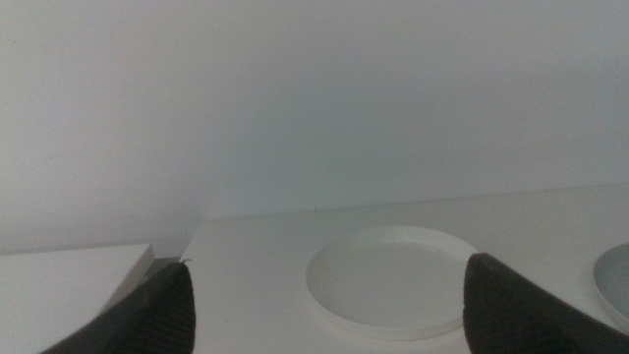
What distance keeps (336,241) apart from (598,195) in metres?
0.38

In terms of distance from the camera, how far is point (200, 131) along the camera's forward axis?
61.8 cm

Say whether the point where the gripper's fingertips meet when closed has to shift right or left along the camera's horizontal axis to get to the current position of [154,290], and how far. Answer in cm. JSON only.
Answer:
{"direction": "left", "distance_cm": 3.9}

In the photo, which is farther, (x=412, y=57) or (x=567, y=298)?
(x=412, y=57)

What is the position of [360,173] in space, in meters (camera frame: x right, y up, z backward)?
(0.067, 0.005, -0.646)

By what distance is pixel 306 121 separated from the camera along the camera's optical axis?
0.61 meters

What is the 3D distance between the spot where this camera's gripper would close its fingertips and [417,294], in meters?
0.35

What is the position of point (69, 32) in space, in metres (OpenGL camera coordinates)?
(-0.311, 0.183, -0.568)

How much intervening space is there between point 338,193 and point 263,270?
18.3 cm

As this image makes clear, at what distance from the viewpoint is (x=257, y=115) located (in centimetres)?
61.1

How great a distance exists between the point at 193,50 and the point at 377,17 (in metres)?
0.24

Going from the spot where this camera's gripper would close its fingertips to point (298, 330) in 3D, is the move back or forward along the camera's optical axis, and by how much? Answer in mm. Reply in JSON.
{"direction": "forward", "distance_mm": 299}

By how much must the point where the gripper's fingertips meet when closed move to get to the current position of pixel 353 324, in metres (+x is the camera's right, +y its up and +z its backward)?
(0.030, -0.097, -0.271)

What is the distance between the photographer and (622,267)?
1.484 ft

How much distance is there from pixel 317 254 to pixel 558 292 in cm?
24.9

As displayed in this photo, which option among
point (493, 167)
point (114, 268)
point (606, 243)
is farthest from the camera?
point (493, 167)

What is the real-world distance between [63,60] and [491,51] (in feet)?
1.83

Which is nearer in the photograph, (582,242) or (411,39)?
(582,242)

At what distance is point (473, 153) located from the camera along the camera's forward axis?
64.0cm

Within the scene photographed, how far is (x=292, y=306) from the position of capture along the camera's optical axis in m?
0.45

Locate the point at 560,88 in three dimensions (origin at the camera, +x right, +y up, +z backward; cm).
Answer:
(33.5, 12.0, -60.9)

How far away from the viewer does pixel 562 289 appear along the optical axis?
0.43 meters

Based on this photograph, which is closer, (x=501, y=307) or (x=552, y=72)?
(x=501, y=307)

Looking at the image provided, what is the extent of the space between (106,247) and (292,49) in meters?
0.37

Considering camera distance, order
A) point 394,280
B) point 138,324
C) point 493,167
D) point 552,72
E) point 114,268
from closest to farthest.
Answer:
point 138,324 < point 394,280 < point 114,268 < point 552,72 < point 493,167

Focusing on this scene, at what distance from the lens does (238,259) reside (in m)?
0.56

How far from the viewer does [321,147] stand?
630mm
